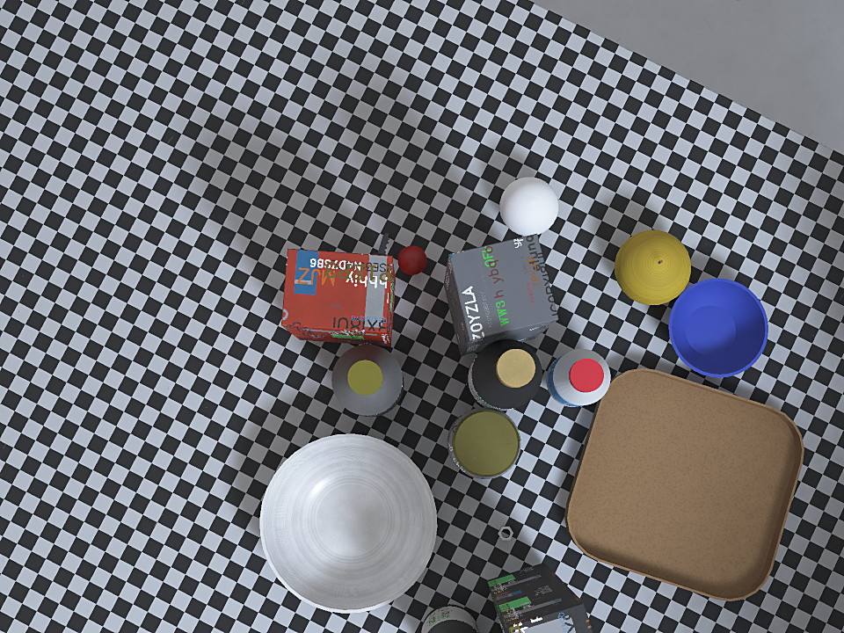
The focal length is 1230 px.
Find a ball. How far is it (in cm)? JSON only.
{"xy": [528, 206], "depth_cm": 115.2}
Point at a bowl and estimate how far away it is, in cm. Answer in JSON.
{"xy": [348, 523], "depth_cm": 117.5}
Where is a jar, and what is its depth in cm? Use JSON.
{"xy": [483, 443], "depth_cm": 107.7}
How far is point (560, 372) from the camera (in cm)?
111.4
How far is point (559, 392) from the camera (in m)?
1.119
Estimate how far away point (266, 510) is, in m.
1.133
